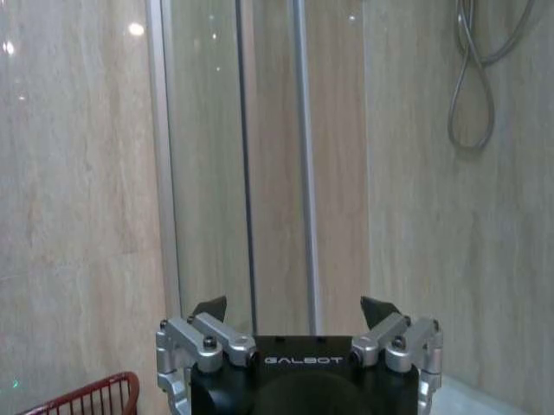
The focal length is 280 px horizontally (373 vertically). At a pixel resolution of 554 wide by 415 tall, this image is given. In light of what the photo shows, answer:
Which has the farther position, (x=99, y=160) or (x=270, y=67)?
(x=270, y=67)

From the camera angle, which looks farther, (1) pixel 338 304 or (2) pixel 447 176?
(1) pixel 338 304

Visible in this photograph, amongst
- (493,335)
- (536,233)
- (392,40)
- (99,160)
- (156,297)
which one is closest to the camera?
(99,160)

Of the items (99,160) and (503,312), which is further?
(503,312)

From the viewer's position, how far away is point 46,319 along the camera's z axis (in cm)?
59.9

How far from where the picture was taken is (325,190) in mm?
1109

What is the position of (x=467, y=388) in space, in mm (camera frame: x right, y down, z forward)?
(694, 491, 1010)

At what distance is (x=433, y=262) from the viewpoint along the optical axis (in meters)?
1.072

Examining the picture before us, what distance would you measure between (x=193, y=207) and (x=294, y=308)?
1.685ft

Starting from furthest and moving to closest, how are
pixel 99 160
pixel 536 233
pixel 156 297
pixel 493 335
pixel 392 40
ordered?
1. pixel 392 40
2. pixel 493 335
3. pixel 536 233
4. pixel 156 297
5. pixel 99 160

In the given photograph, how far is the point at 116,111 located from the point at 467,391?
131.1 cm

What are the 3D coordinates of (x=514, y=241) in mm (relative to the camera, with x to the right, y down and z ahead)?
(729, 75, 854)

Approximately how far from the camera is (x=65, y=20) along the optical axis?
614mm

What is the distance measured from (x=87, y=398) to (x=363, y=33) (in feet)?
4.426

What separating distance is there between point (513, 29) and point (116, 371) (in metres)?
1.295

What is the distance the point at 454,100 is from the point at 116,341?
1.159 m

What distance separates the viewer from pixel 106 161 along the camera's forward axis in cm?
66.3

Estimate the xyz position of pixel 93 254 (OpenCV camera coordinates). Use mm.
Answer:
(-427, 79, 649)

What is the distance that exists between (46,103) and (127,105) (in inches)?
6.12

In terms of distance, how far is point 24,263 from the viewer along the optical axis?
578 millimetres

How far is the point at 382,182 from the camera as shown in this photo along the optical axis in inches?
48.05

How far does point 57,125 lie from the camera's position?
1.994 ft

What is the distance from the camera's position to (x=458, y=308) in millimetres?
1011
